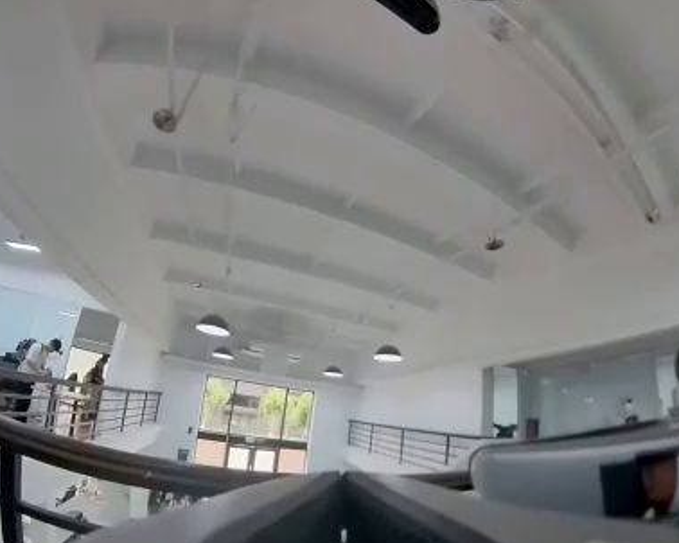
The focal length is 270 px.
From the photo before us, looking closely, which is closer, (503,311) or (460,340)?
(503,311)

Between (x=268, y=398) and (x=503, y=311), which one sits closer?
(x=503, y=311)

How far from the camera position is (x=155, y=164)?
292.6 centimetres

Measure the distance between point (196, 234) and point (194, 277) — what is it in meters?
1.264

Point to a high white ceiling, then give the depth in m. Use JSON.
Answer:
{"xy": [291, 148], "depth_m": 2.912}

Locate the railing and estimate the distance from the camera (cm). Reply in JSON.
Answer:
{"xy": [96, 455], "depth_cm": 41.8}

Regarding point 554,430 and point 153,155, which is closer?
point 153,155

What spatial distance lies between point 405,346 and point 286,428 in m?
3.765

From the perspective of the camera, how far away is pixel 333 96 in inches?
86.47

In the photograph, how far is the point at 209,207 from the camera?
374.0 centimetres

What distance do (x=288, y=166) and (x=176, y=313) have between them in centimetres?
505.8

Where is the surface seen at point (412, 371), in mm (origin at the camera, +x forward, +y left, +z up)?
(5610, -1645, -2170)

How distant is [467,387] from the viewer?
4.358 meters

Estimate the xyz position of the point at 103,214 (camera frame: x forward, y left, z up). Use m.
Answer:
(2.722, 2.814, 0.836)

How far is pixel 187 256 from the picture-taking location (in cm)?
459.8

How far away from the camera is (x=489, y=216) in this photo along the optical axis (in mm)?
3352

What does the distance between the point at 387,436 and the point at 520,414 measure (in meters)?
2.961

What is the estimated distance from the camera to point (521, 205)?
286.2cm

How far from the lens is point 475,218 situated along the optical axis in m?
3.472
